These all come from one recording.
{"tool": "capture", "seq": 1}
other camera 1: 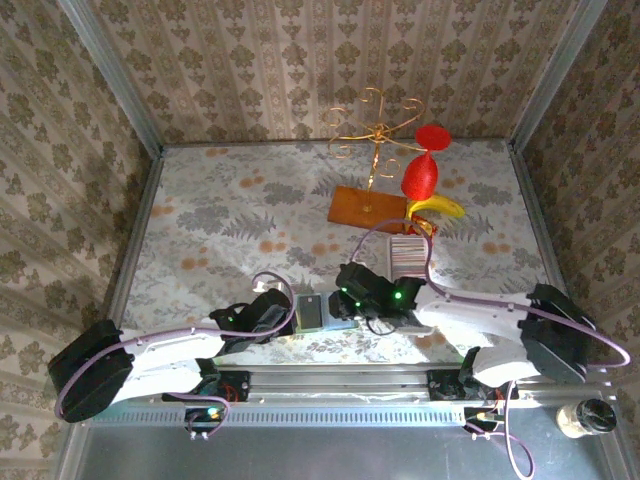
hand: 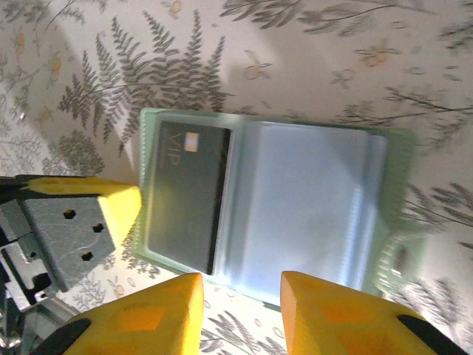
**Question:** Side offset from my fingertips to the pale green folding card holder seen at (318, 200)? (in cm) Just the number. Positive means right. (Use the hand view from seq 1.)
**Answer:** 3.8

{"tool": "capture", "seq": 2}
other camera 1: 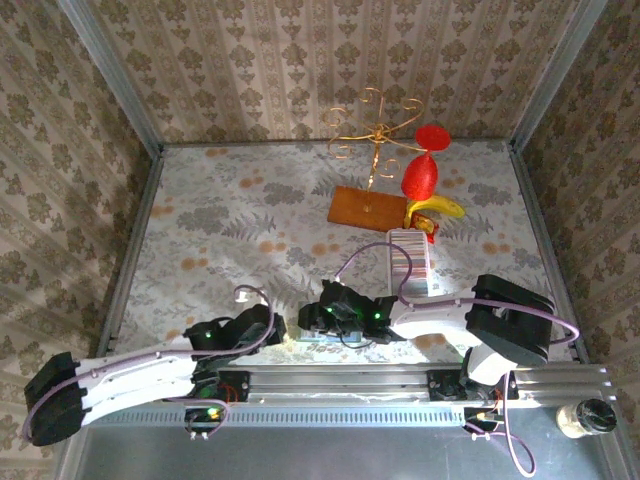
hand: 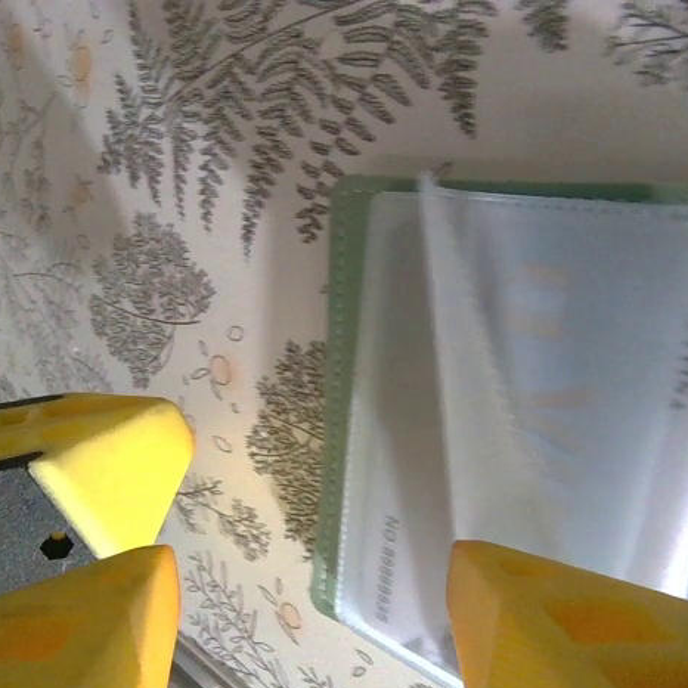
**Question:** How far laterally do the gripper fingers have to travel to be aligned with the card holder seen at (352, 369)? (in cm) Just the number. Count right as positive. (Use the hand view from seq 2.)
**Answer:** 1.0

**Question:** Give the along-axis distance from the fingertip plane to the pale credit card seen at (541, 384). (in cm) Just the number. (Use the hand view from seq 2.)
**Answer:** 1.3

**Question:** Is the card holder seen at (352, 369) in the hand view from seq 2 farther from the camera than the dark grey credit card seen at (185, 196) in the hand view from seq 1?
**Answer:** no

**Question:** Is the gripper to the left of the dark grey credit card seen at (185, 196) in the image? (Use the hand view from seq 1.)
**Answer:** no

